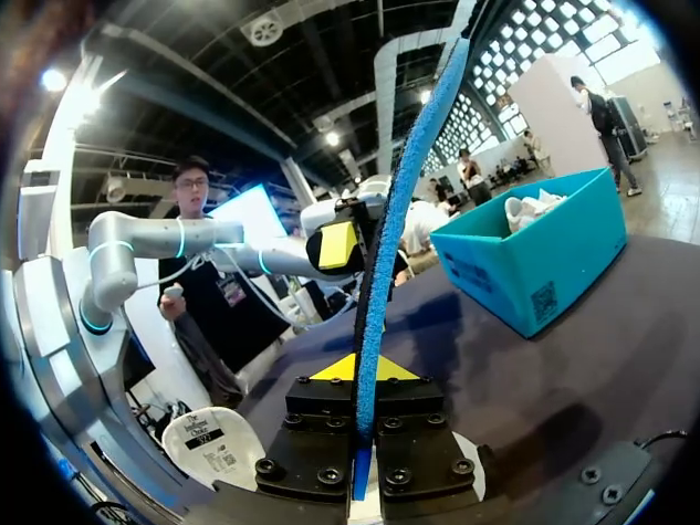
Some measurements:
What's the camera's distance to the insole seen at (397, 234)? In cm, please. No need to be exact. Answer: Approximately 7 cm
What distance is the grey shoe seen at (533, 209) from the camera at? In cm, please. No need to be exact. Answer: Approximately 35 cm
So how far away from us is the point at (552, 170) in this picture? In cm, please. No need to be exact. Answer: Approximately 373 cm
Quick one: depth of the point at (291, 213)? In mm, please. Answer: Approximately 6779 mm
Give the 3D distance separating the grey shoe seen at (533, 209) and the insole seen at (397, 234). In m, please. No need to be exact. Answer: Approximately 0.46 m
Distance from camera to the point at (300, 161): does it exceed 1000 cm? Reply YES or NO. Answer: NO
